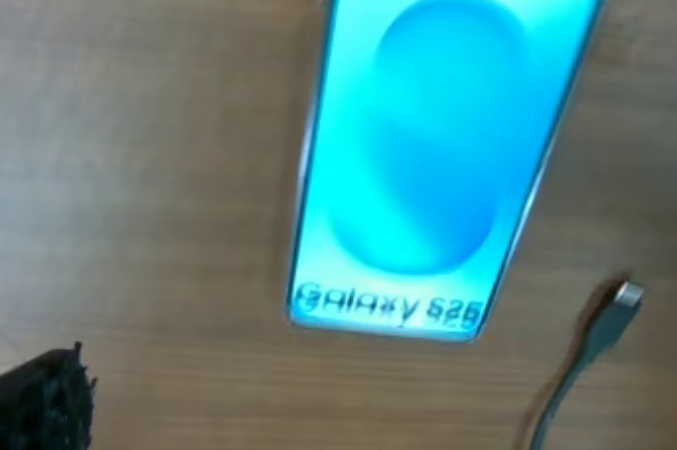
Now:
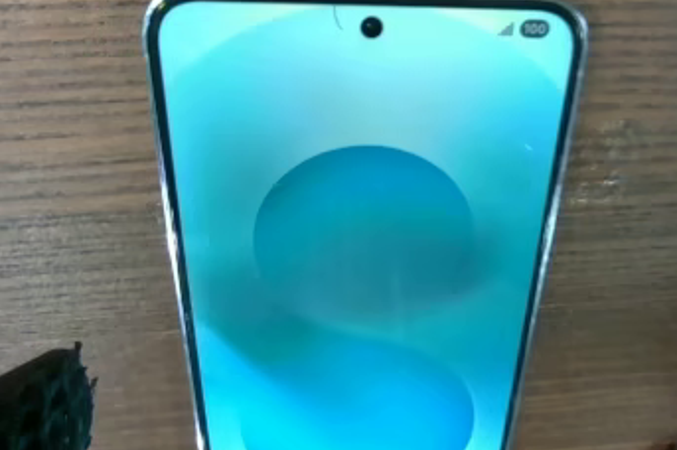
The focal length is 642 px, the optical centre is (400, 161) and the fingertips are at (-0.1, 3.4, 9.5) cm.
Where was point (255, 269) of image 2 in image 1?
[374, 77]
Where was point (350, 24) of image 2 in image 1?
out of view
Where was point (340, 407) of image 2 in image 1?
[404, 194]
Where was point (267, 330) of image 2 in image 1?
[371, 125]
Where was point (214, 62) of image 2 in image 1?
out of view
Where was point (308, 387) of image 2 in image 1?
[388, 175]
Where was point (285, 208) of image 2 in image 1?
[405, 34]
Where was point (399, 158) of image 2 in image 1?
[487, 10]
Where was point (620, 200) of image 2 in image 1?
[623, 74]
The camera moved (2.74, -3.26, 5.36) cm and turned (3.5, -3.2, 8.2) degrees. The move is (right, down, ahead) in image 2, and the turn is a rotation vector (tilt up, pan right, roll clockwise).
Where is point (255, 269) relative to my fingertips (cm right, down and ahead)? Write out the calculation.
Match in image 1: (374, 77)
Lens distortion: small
With the camera's turn undone = (374, 77) rotated by (-3.5, 3.2, -8.2) degrees = (401, 119)
Disparity in y = 119 - 269 = -150 px
Pixels from centre = 119 - 161 = -42 px
Depth = (focal length * move down - pixels from centre * move ahead) / disparity = (642 * (-3.26) - (-42) * 5.36) / (-150) = (-2092.92 - (-225.12)) / (-150) = -1867.8 / (-150) = 12.5 cm
Right of the camera = (x - centre x) * depth / focal length = (255 - 400) * 12.5 / 642 = -2.8 cm
Down from the camera = (y - centre y) * depth / focal length = (269 - 161) * 12.5 / 642 = 2.1 cm
From the fingertips = (right, down, depth) - fingertips = (-2.8, 2.1, 12.5) - (-0.1, 3.4, 9.5) = (-2.7, -1.3, 3.0) cm
Would closing now pinch that exact spot? no
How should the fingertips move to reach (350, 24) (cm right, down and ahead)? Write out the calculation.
Match in image 1: out of view, so can't triangulate
Estimated depth ≈ 10.2 cm
Right of the camera = (x - centre x) * depth / focal length = (350 - 400) * 10.2 / 642 = -0.8 cm
Down from the camera = (y - centre y) * depth / focal length = (24 - 161) * 10.2 / 642 = -2.2 cm
From the fingertips = (right, down, depth) - fingertips = (-0.8, -2.2, 10.2) - (-0.1, 3.4, 9.5) = (-0.7, -5.6, 0.7) cm
Would closing now pinch that exact spot? no
